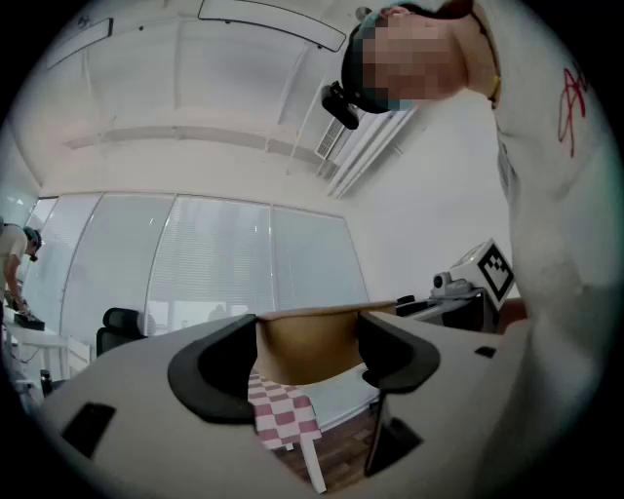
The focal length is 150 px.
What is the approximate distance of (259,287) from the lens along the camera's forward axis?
1.259 m

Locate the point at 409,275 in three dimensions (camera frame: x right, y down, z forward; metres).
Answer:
(1.120, 0.318, 1.461)

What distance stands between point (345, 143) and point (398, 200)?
1.016 metres

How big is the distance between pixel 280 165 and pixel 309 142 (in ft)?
1.875

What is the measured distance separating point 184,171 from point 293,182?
1481 mm

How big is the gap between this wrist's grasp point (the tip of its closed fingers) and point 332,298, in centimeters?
151.4

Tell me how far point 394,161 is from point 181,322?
9.525 ft

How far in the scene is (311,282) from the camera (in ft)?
4.929

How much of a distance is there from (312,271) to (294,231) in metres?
0.507

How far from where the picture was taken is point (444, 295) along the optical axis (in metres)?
0.141

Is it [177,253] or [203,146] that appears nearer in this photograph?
[177,253]

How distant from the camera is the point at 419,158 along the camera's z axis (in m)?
1.379

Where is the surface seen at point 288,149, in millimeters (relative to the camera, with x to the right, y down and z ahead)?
(-372, -1645, 2206)

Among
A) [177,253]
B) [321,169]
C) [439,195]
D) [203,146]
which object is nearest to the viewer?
[177,253]

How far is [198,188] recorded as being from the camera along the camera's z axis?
1.371 m

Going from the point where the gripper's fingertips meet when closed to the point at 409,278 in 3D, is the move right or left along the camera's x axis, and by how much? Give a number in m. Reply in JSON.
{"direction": "right", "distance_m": 1.113}

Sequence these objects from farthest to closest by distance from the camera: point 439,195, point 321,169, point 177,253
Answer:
point 321,169 → point 439,195 → point 177,253

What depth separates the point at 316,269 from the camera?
1.593m

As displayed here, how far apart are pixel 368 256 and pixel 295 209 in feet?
3.902

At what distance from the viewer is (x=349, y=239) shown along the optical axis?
203.9cm

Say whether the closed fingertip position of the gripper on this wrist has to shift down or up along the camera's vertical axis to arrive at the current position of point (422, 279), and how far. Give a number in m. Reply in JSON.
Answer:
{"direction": "down", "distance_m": 0.289}

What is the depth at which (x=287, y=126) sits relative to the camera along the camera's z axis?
1.753m

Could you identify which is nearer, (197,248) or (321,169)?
(197,248)

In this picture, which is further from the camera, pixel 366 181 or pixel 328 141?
pixel 366 181

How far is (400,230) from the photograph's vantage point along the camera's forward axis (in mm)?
1623

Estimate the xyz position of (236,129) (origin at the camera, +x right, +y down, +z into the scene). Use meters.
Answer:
(-1.022, -1.639, 1.595)

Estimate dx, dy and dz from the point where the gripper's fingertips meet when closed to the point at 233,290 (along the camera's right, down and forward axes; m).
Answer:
(-0.662, 0.321, 1.039)
